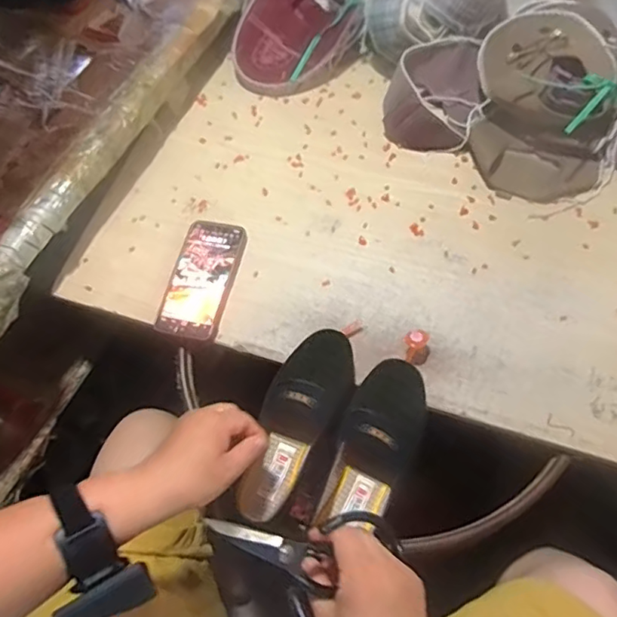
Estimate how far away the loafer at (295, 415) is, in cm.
59.3
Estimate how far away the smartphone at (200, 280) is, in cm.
70.8
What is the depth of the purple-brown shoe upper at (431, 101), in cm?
77.3
